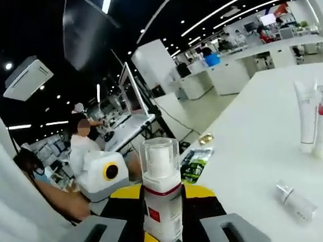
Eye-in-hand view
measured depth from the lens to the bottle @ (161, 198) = 91 mm
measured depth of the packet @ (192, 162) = 446 mm
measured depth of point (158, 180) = 92 mm
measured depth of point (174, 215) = 95 mm
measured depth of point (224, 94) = 2897 mm
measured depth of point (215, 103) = 2797 mm
